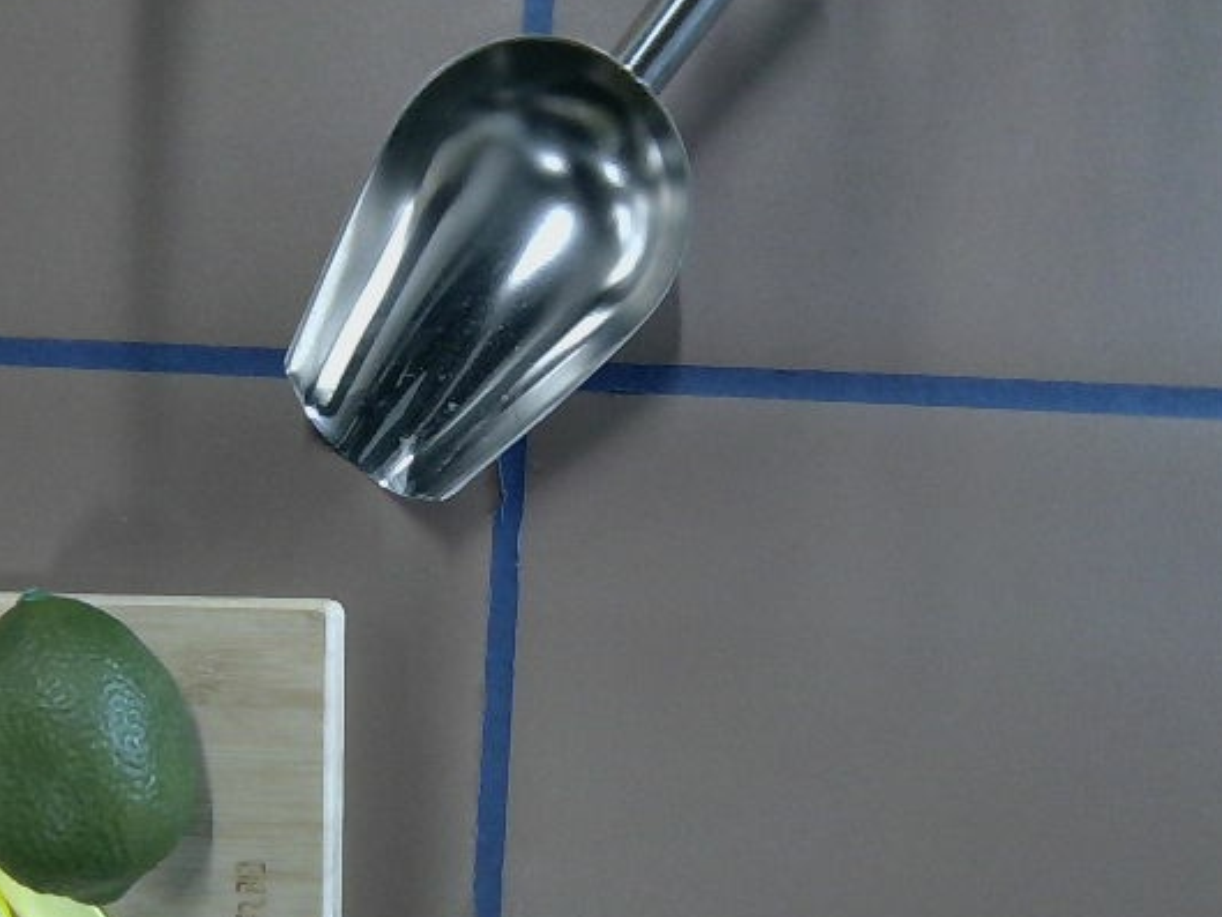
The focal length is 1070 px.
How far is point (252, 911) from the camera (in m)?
0.355
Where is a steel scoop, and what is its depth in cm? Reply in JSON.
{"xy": [502, 257], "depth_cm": 33.7}
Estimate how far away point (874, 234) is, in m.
0.354
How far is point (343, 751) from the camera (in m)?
0.367
